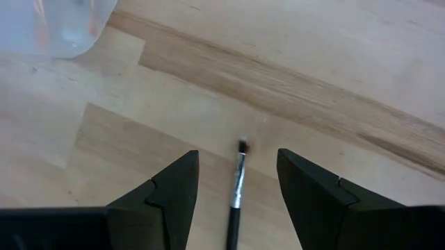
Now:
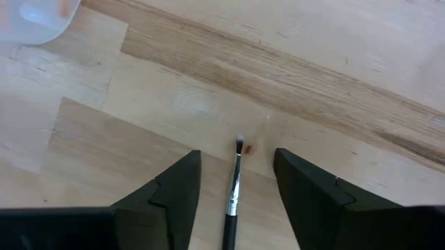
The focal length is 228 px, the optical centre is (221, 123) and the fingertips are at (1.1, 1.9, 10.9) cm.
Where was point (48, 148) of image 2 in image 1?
[74, 147]
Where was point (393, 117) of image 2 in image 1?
[374, 121]
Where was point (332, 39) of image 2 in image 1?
[319, 54]
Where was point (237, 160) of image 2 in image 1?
[242, 158]
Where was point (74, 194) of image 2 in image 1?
[95, 186]
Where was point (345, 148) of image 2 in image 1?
[334, 149]
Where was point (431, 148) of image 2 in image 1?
[409, 150]
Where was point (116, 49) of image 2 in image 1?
[134, 62]
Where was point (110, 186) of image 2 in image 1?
[126, 180]
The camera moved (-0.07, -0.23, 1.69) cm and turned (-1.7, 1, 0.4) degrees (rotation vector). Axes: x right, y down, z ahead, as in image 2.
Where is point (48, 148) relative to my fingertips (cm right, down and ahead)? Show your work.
Match in image 1: (74, 147)
Lens distortion: small
Without the rotation = (74, 147) rotated by (1.7, -1, -0.4) degrees = (69, 141)
Shift in x = 69 − 48 = 21 px
Pixels from centre = 69 − 221 = -152 px
Depth = (focal length × move right − pixels from centre × move ahead) / shift = (228 × (-0.07) − (-152) × 1.69) / 21 = (-15.96 − (-256.88)) / 21 = 240.92 / 21 = 11.5 cm
Right of the camera = (x − centre x) × depth / focal length = (48 − 221) × 11.5 / 228 = -8.7 cm
Down from the camera = (y − centre y) × depth / focal length = (148 − 123) × 11.5 / 228 = 1.3 cm
From the fingertips = (right, down, depth) − fingertips = (-8.7, 1.3, 11.5) − (1.1, 1.9, 10.9) = (-9.8, -0.6, 0.6) cm
If I closed now, would that point be between the fingertips? no
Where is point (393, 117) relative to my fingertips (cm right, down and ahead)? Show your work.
Match in image 1: (374, 121)
Lens distortion: small
Without the rotation = (374, 121) rotated by (1.7, -1, -0.4) degrees = (368, 113)
Shift in x = 368 − 393 = -25 px
Pixels from centre = 368 − 221 = 147 px
Depth = (focal length × move right − pixels from centre × move ahead) / shift = (228 × (-0.07) − 147 × 1.69) / (-25) = (-15.96 − 248.43) / (-25) = -264.39 / (-25) = 10.6 cm
Right of the camera = (x − centre x) × depth / focal length = (393 − 221) × 10.6 / 228 = 8.0 cm
Down from the camera = (y − centre y) × depth / focal length = (117 − 123) × 10.6 / 228 = -0.3 cm
From the fingertips = (right, down, depth) − fingertips = (8.0, -0.3, 10.6) − (1.1, 1.9, 10.9) = (6.9, -2.2, -0.3) cm
If I closed now, would that point be between the fingertips? no
